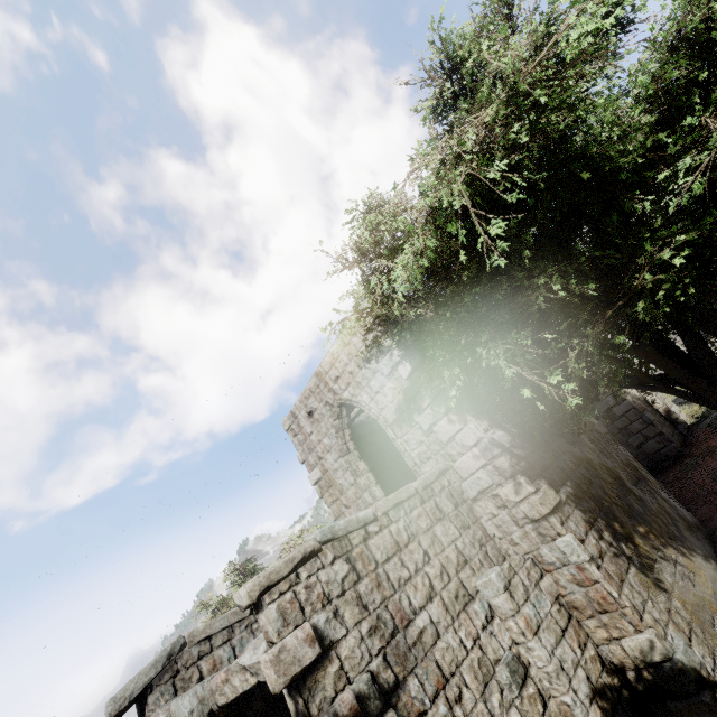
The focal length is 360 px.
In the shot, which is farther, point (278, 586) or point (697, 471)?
point (697, 471)

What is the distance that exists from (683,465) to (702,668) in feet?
30.7

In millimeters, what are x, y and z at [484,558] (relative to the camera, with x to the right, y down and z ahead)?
(2391, 3794, 6801)

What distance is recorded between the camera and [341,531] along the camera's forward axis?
225 inches

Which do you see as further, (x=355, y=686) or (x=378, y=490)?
(x=378, y=490)

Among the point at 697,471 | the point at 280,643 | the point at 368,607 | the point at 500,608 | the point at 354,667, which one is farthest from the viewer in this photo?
the point at 697,471

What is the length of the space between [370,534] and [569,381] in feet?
15.8

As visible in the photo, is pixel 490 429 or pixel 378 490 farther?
pixel 378 490

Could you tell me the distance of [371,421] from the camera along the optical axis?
14406 millimetres

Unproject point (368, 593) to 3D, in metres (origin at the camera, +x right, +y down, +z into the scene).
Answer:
(0.14, 3.45, 5.27)

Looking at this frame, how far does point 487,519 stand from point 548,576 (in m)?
1.35

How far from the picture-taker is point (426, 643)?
5.18 m

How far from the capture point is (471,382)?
26.1 ft

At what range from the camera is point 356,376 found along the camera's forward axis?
981cm

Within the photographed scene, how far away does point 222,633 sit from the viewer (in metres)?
6.67

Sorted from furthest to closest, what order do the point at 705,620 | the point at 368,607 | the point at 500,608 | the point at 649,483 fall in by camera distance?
the point at 649,483 → the point at 705,620 → the point at 500,608 → the point at 368,607

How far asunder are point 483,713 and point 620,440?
13.4m

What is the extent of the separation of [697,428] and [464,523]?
45.6 feet

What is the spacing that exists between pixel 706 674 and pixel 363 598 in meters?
5.71

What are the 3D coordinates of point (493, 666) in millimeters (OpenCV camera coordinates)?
(2049, 4668, 5441)

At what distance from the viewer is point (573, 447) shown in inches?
353

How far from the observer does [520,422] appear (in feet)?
25.7

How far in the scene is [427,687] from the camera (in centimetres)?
479
